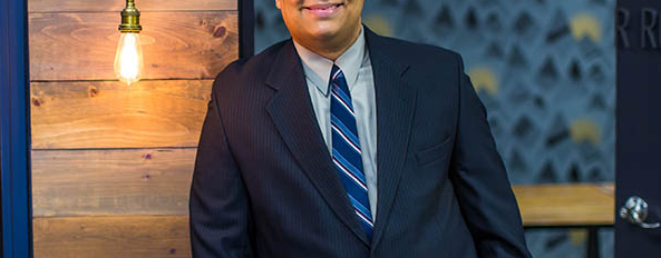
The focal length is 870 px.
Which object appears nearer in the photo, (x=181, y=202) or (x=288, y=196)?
(x=288, y=196)

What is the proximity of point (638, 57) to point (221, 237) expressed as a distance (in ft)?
4.39

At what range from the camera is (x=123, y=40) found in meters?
1.98

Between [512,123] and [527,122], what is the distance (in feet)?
0.30

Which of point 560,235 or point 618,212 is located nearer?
point 618,212

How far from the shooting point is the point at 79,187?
7.17 ft

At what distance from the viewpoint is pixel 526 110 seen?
4978 mm

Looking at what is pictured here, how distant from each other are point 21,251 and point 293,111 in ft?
2.87

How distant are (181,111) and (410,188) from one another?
68 centimetres

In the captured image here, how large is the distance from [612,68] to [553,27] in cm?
43

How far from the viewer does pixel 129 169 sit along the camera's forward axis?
219cm

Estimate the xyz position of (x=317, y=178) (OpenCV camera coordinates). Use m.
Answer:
(-0.03, 0.10, 1.78)

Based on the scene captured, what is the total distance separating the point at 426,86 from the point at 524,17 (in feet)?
10.5

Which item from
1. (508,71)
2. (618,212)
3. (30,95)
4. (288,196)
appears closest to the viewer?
(288,196)

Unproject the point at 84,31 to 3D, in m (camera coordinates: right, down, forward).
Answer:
(-0.62, -0.24, 2.14)

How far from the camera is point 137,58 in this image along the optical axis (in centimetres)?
198

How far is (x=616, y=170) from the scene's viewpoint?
2.60 meters

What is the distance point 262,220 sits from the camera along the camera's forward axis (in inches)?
72.2

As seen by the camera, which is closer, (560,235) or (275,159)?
(275,159)

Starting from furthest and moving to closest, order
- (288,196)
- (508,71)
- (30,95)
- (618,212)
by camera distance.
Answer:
1. (508,71)
2. (618,212)
3. (30,95)
4. (288,196)

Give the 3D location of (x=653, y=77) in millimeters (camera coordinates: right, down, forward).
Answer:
(882, -142, 2428)

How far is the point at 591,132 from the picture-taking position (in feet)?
16.5

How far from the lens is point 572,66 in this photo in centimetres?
499
